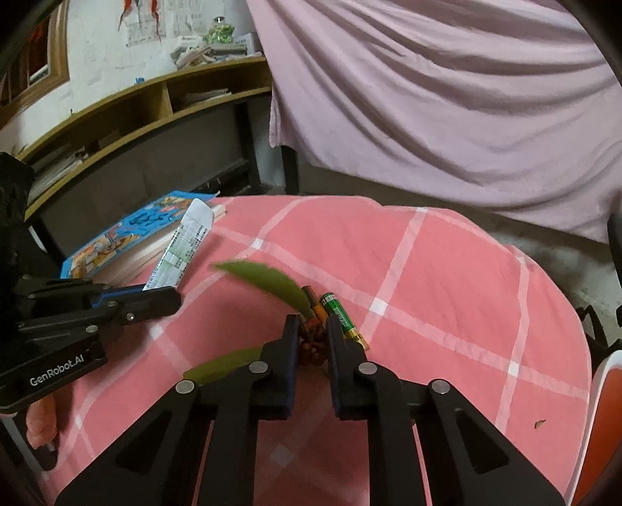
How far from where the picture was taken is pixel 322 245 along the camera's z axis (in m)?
0.177

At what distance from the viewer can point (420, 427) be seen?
61 millimetres

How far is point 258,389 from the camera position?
0.071m

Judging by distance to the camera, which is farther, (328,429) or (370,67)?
(370,67)

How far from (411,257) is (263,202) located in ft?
0.498

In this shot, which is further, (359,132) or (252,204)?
(359,132)

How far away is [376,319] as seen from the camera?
13.7cm

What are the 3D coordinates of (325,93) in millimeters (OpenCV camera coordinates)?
(65, -607, 723)

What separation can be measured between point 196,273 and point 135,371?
88 millimetres

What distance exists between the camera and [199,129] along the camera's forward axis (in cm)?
94.2

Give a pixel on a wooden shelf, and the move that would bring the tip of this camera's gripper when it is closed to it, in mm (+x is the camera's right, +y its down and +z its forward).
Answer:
(156, 101), offset (-461, -515, 366)

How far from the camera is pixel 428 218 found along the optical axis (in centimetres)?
17.6

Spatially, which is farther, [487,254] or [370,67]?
[370,67]

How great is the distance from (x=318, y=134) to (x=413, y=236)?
2.636ft

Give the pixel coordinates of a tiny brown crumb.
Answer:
(539, 422)

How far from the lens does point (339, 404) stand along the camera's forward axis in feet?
0.217

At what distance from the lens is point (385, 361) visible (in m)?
0.118

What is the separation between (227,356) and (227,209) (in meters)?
0.172

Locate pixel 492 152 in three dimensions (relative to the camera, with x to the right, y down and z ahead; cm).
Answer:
(60.2, -34.8, 54.7)
